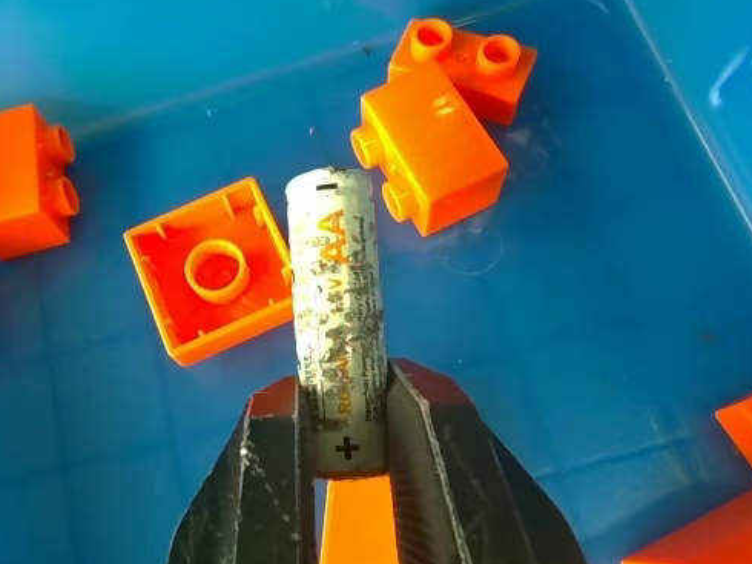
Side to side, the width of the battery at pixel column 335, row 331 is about 1.4 cm.
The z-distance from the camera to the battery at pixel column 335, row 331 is 9.4 cm.
